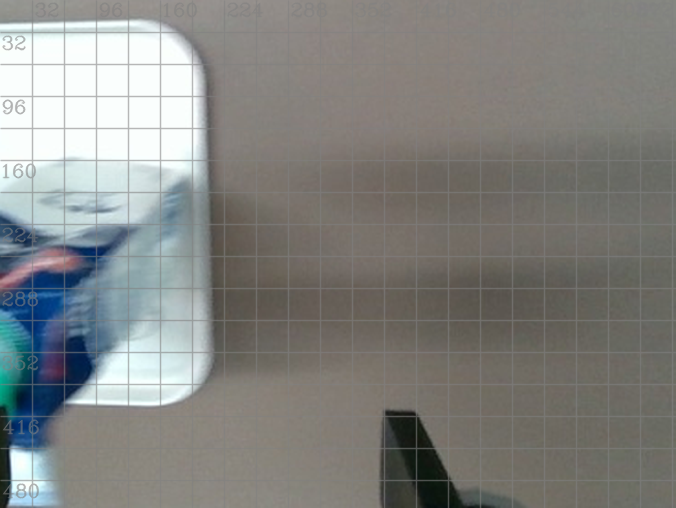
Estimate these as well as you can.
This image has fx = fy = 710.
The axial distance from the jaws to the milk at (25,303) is 2.6 inches.
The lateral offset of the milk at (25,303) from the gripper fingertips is 2.4 inches to the left.
